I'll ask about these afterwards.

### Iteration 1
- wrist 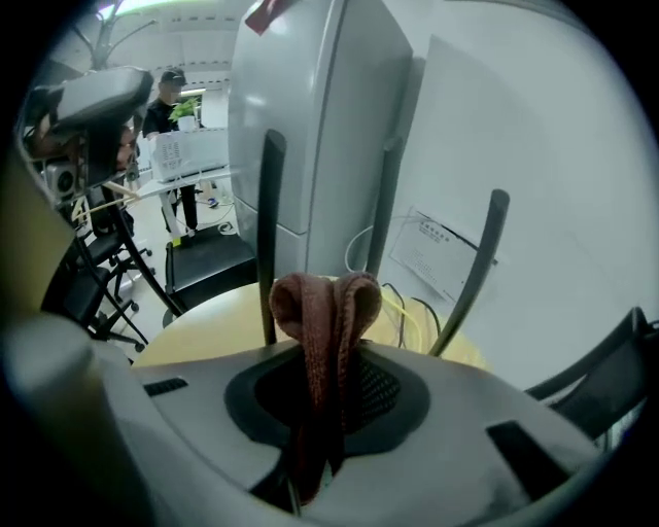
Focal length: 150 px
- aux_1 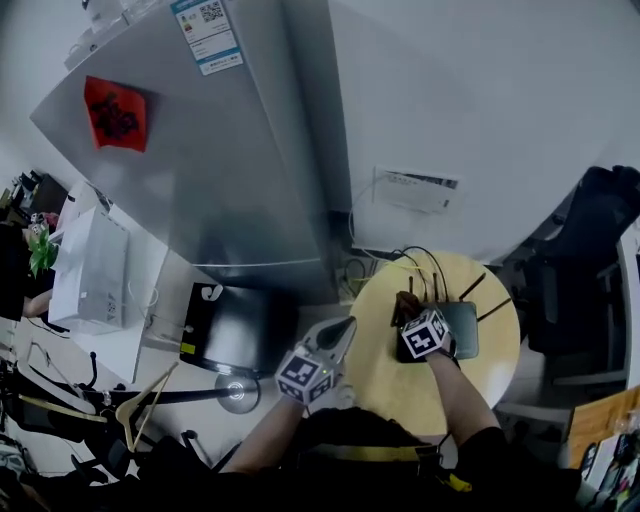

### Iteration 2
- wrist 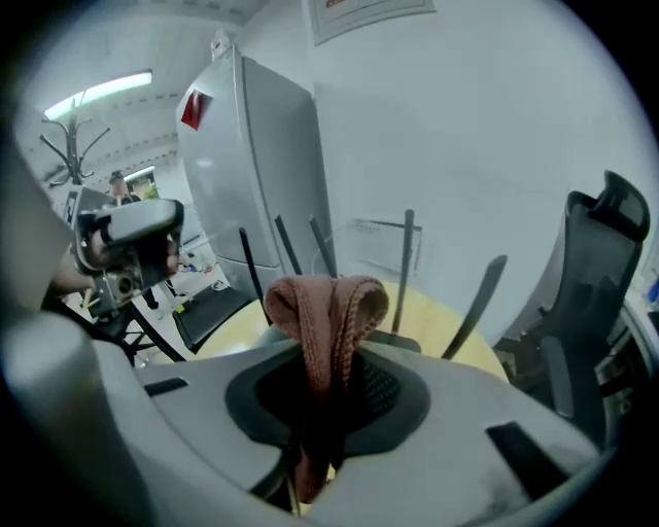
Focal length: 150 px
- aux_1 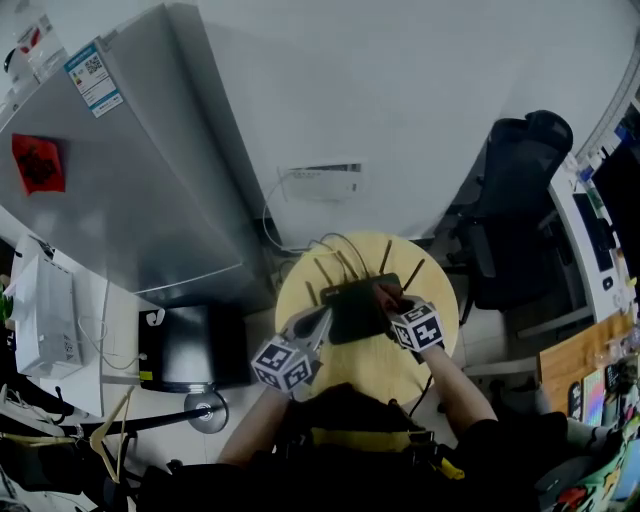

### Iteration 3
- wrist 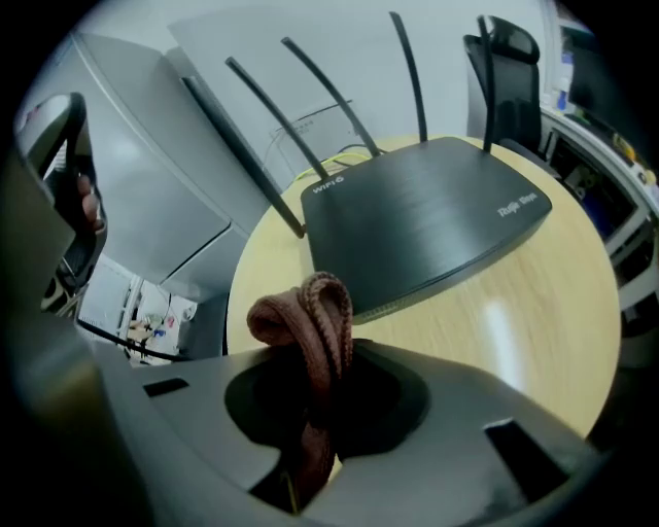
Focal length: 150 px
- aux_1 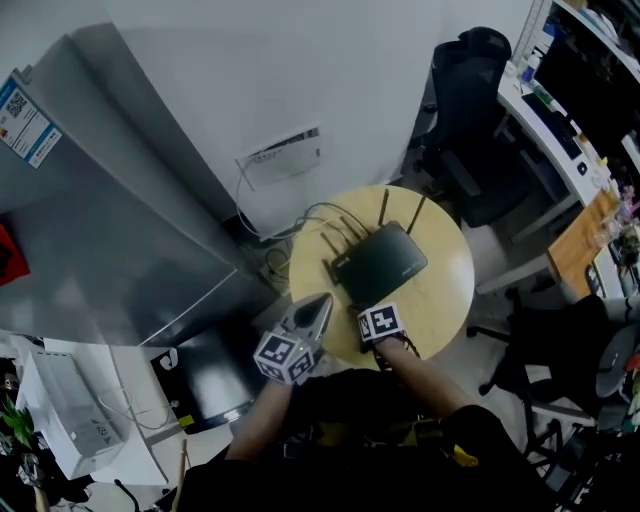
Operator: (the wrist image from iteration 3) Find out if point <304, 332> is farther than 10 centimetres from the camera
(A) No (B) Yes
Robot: A
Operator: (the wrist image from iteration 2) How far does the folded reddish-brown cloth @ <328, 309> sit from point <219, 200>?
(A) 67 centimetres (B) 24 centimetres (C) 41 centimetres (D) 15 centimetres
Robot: A
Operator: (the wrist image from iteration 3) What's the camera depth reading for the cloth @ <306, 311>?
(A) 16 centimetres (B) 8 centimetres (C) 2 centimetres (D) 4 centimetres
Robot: B
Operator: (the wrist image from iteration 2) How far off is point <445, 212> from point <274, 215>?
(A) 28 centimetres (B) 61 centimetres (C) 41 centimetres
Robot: B
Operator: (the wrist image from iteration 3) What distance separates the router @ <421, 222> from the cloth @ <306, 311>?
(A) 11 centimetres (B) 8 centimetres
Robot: A
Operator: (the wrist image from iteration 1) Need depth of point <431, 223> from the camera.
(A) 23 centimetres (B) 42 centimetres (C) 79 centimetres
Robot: B
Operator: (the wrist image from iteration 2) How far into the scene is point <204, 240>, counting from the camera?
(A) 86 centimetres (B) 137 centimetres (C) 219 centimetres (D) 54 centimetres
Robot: A
